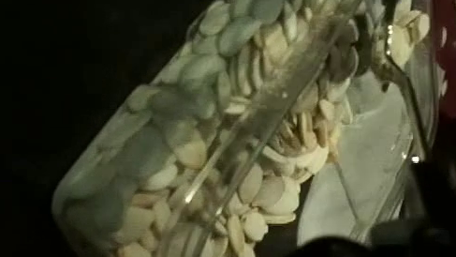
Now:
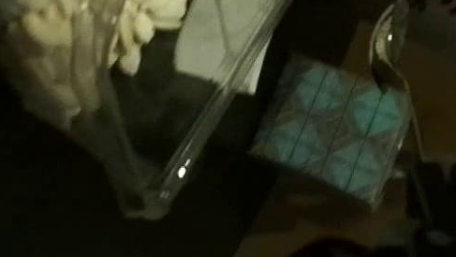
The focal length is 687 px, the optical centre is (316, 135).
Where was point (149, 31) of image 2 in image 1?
[262, 228]
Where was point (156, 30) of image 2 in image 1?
[270, 225]
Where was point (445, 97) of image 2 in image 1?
out of view
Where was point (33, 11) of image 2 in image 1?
[129, 243]
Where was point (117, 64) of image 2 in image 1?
out of view
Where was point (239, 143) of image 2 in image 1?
out of view
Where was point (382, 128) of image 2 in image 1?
out of view
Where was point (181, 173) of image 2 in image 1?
out of view
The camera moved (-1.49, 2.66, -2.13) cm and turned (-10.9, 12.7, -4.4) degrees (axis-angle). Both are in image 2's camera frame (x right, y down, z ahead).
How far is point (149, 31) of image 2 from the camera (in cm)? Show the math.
Match in image 1: (262, 228)
Lens distortion: small
With the camera's turn undone = (262, 228) rotated by (10.9, -12.7, 4.4) degrees = (102, 87)
Disparity in y = 87 - 31 = 56 px
Pixels from centre = 87 - 135 = -48 px
Depth = (focal length · move down - pixels from centre · move ahead) / disparity = (687 · 2.66 - (-48) · (-2.13)) / 56 = (1827.42 - 102.24) / 56 = 1725.18 / 56 = 30.8 cm
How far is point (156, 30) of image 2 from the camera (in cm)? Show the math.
Match in image 1: (270, 225)
Lens distortion: small
With the camera's turn undone = (270, 225) rotated by (10.9, -12.7, 4.4) degrees = (111, 84)
Disparity in y = 84 - 30 = 54 px
Pixels from centre = 84 - 135 = -51 px
Depth = (focal length · move down - pixels from centre · move ahead) / disparity = (687 · 2.66 - (-51) · (-2.13)) / 54 = (1827.42 - 108.63) / 54 = 1718.79 / 54 = 31.8 cm
